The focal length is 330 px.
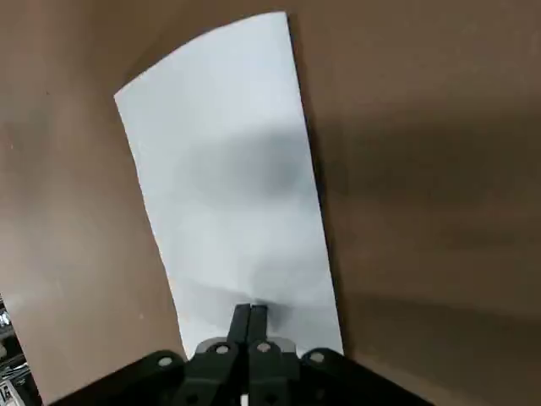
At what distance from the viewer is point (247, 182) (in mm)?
158

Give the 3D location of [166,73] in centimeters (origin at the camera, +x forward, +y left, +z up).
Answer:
(17.3, 5.6, 7.0)

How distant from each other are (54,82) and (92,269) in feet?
0.621

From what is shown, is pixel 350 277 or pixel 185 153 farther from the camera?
pixel 185 153

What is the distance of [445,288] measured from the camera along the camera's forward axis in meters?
0.113

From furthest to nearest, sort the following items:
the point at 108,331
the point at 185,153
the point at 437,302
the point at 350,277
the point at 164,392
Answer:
the point at 108,331, the point at 185,153, the point at 350,277, the point at 437,302, the point at 164,392

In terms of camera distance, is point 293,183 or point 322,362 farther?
point 293,183

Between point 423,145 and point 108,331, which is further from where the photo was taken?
point 108,331

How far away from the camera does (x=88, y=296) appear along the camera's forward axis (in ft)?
1.276

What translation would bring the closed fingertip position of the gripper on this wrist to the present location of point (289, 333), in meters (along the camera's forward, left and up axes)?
(0.011, -0.018, -0.012)

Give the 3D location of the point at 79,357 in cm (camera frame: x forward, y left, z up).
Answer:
(51.0, 30.3, -24.0)

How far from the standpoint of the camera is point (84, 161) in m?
0.289

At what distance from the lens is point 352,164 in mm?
124

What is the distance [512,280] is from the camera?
9.9 centimetres

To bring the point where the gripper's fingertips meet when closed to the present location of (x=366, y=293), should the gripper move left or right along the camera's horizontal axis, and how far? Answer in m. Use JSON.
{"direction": "right", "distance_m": 0.048}

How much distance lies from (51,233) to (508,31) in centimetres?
48.3

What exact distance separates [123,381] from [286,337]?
0.306 ft

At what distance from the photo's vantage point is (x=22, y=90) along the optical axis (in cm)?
34.5

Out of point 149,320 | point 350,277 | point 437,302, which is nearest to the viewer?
point 437,302

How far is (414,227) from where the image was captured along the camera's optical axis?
115 mm

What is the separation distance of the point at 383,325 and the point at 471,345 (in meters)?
0.032

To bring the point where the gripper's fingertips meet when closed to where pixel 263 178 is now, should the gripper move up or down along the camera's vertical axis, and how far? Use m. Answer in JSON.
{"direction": "up", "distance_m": 0.066}

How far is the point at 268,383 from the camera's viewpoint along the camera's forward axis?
3.29 inches

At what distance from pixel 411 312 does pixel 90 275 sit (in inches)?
13.90

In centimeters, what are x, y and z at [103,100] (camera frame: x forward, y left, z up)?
(23.6, 12.2, 7.6)

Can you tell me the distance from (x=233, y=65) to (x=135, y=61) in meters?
0.089

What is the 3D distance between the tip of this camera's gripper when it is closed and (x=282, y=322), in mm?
20
